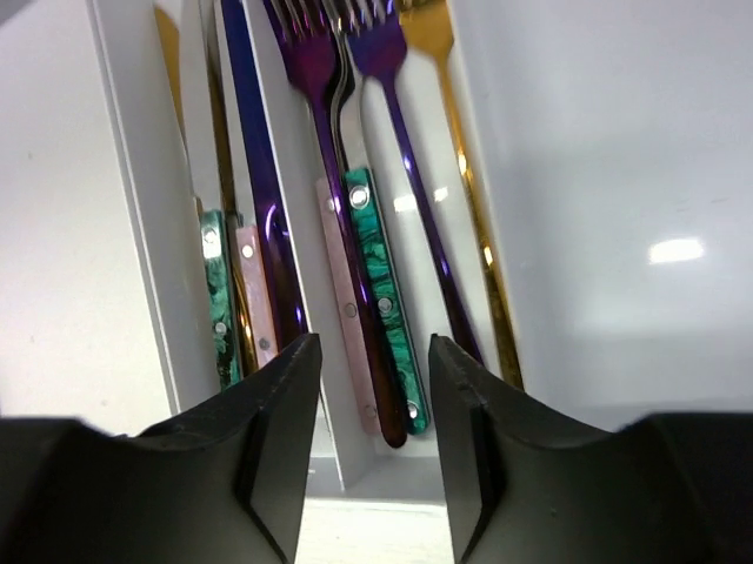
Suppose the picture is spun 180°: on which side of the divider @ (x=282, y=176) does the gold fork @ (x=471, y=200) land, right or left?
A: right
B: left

B

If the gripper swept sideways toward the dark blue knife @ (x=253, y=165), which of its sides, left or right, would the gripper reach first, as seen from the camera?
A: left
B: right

B

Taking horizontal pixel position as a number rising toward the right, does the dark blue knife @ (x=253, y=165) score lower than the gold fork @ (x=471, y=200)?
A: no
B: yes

B

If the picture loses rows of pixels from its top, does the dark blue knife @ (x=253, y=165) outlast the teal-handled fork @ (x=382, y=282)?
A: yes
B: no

B

